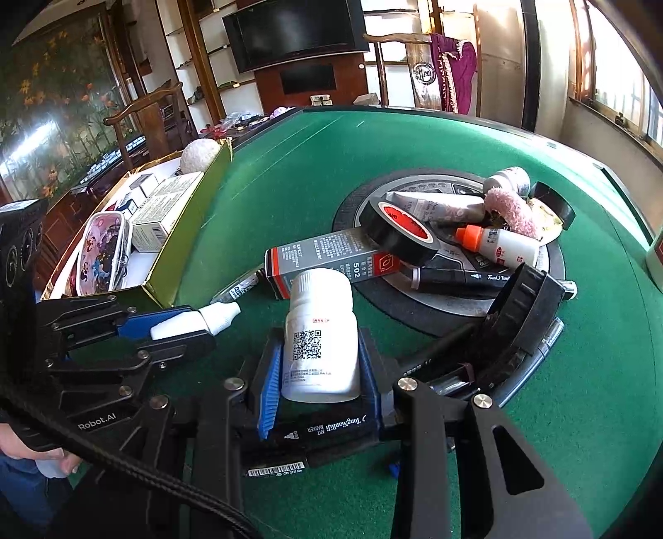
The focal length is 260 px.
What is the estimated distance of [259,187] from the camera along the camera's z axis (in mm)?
313

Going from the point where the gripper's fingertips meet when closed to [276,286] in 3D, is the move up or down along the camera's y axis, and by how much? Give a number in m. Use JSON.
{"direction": "up", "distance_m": 0.027}

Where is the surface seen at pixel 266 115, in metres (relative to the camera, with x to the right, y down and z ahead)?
(-0.508, -1.560, 2.157)

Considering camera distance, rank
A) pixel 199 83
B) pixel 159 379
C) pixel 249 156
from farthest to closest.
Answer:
pixel 199 83 → pixel 249 156 → pixel 159 379

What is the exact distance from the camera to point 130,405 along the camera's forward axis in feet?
0.26

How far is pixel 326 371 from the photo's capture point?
0.291ft

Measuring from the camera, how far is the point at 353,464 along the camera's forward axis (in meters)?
0.10

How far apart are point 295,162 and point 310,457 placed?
13.79 inches

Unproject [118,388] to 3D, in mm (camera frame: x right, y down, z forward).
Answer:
(-93, 54, 82)

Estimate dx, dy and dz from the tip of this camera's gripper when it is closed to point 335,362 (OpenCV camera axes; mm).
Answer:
(5, -3, -38)

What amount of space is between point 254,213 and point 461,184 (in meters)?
0.24

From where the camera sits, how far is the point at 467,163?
0.930 ft

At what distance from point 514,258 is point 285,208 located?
224 millimetres

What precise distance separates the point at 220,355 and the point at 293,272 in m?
0.08

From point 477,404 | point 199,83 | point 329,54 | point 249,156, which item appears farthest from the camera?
point 199,83

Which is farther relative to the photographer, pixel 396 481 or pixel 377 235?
pixel 377 235

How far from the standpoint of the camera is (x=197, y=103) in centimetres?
216.4

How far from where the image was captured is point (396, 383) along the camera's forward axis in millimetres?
78

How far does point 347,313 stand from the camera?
0.11 metres

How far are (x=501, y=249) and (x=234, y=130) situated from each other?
2.58 meters

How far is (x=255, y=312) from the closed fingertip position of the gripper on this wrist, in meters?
0.07

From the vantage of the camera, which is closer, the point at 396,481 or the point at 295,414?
the point at 396,481

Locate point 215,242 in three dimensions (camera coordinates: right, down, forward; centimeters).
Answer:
(-10.6, -3.2, 25.1)

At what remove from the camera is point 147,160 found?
121.7 cm

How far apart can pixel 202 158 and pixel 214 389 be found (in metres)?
0.34

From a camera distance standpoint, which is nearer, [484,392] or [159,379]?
[484,392]

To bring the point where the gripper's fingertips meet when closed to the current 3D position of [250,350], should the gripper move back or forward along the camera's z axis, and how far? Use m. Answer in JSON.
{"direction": "forward", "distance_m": 0.033}
